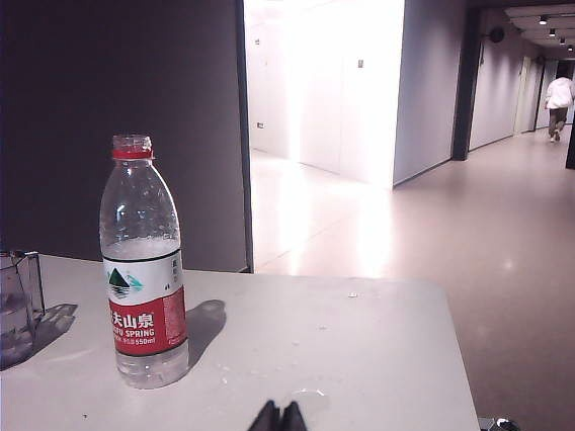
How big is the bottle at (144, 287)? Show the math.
True span ≈ 23.0 cm
Opposite edges: (129, 134), (155, 388)
Span in pixels = √((155 − 129)² + (388 − 134)²) = 255 px
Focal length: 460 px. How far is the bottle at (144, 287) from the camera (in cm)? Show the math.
Distance = focal length × true span ÷ span in pixels = 460 × 23.0 ÷ 255 = 41.5 cm
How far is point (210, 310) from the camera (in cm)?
59.2
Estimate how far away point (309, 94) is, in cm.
607.1
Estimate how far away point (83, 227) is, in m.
1.661
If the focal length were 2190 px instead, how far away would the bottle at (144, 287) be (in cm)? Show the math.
Distance = focal length × true span ÷ span in pixels = 2190 × 23.0 ÷ 255 = 197.5 cm
